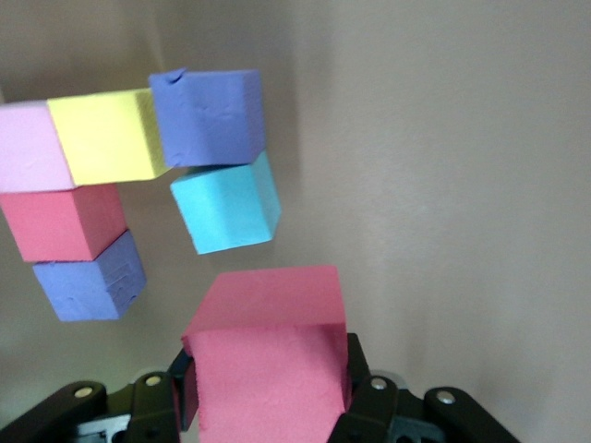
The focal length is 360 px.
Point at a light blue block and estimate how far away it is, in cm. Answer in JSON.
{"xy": [228, 205], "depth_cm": 25.8}
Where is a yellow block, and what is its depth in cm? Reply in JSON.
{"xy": [107, 131], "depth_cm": 24.4}
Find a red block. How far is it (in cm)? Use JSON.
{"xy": [65, 225], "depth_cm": 27.7}
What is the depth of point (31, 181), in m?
0.262
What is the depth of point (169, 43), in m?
0.271
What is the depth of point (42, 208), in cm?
27.2
